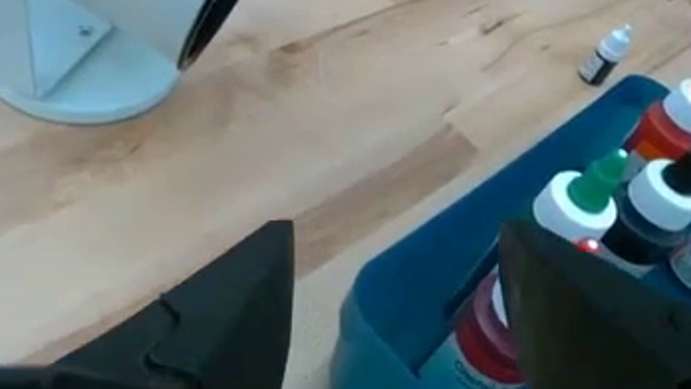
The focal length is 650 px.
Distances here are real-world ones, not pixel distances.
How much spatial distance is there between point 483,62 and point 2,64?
0.980ft

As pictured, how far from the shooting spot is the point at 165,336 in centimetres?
6.8

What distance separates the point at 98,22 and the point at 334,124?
0.14 metres

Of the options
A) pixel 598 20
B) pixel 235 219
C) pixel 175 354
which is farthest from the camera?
pixel 598 20

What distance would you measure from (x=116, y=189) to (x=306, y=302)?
0.10 metres

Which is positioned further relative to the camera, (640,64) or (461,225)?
(640,64)

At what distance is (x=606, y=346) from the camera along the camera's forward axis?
0.07m

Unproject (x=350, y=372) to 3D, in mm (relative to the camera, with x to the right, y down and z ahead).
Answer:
(2, 66, 247)

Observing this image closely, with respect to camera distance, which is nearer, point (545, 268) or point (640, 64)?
point (545, 268)

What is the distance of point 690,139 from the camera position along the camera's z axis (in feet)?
1.03

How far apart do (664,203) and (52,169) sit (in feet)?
0.88

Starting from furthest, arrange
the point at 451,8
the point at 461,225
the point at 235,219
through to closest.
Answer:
the point at 451,8, the point at 235,219, the point at 461,225

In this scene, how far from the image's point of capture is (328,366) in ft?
0.92

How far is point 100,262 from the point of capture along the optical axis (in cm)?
27.9

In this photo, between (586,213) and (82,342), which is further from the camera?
(82,342)

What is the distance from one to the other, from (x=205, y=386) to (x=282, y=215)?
258 mm

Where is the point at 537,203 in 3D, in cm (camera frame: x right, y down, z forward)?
(7.3, 0.3, 24.7)

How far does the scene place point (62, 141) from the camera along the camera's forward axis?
308 millimetres

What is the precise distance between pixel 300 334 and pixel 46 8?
0.709ft

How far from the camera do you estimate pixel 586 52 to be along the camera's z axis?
491 millimetres

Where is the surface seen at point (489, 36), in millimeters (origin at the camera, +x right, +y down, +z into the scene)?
(106, -117, 467)

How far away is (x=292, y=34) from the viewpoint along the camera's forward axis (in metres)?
0.40

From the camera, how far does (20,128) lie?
0.31m
